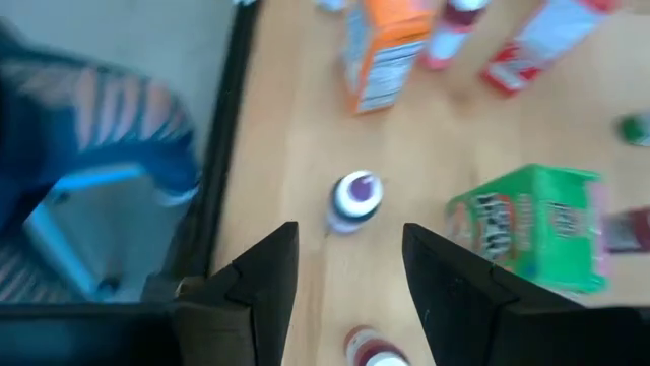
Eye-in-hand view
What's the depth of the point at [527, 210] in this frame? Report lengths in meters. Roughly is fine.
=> About 0.20 m from the camera.
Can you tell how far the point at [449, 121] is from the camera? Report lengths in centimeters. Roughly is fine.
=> It's roughly 34 cm from the lens.
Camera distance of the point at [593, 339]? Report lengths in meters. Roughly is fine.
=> Somewhere near 0.04 m.
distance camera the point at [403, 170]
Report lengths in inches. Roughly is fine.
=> It's roughly 13 in from the lens.
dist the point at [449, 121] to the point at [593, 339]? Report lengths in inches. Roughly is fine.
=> About 13 in, straight-line.
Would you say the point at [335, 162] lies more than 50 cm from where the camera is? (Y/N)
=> N
